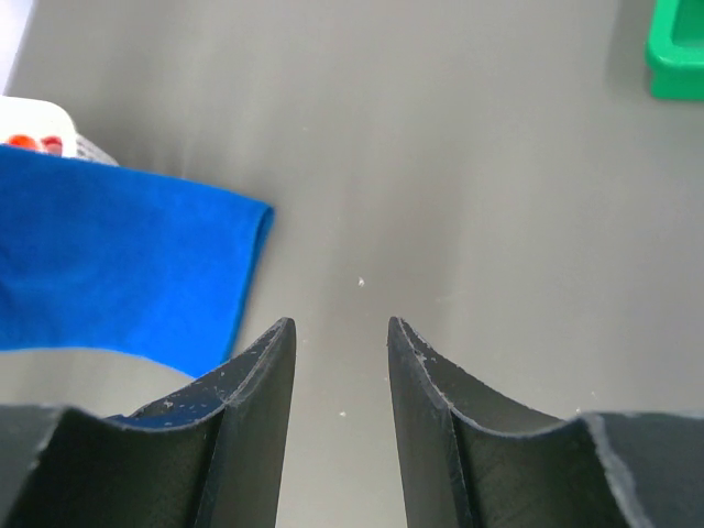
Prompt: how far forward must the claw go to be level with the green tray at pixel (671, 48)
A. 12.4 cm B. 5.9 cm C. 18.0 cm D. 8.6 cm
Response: C

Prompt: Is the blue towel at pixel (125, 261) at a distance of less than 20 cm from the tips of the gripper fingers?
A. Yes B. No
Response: B

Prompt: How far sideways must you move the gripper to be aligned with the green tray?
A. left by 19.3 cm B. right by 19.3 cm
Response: B

